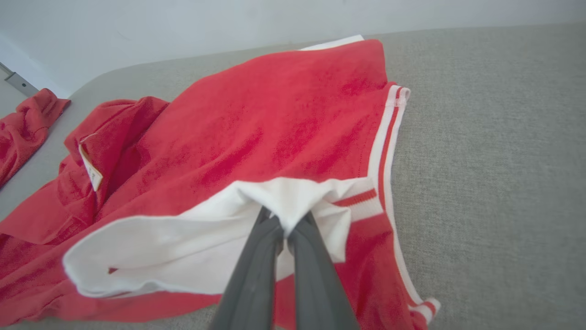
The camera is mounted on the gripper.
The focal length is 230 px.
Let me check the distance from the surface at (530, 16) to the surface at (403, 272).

48.0 centimeters

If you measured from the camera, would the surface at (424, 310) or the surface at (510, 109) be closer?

the surface at (424, 310)

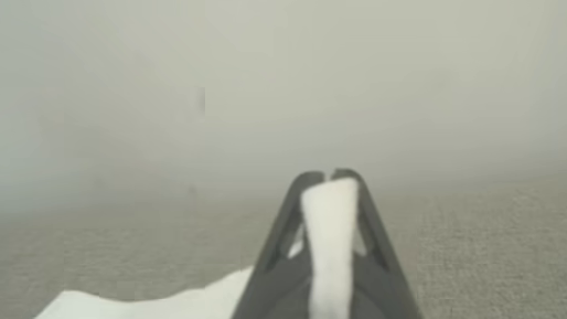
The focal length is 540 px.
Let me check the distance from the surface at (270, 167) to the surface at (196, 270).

20.7 centimeters

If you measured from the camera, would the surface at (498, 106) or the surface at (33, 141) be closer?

the surface at (498, 106)

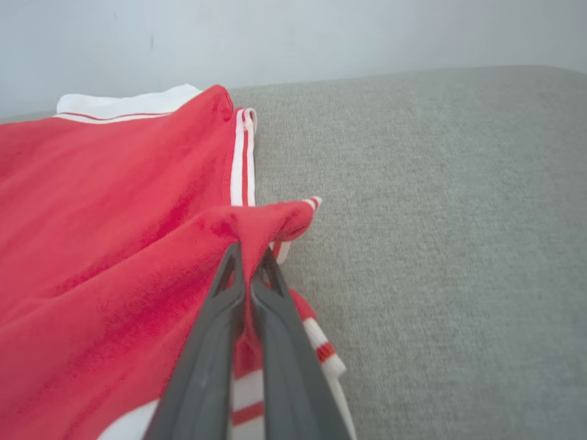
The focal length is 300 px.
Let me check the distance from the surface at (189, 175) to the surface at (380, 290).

12.8 centimeters

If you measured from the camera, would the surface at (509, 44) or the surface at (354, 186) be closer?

the surface at (354, 186)

